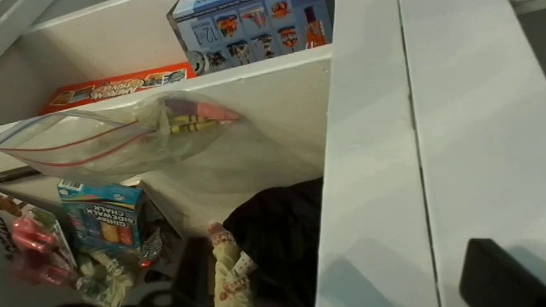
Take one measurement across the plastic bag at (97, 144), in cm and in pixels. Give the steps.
True size ≈ 18.3 cm
Edges: (18, 158), (238, 121)
Apparent size = √((238 − 18)² + (158 − 121)²) = 223 px
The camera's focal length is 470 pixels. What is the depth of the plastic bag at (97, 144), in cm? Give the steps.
Distance from the camera = focal length × true size ÷ apparent size = 470 × 18.3 ÷ 223 = 38.6 cm
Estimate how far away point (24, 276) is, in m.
0.62
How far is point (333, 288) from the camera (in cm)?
19.2
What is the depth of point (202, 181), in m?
0.50
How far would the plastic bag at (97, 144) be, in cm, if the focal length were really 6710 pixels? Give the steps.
Distance from the camera = focal length × true size ÷ apparent size = 6710 × 18.3 ÷ 223 = 550.6 cm
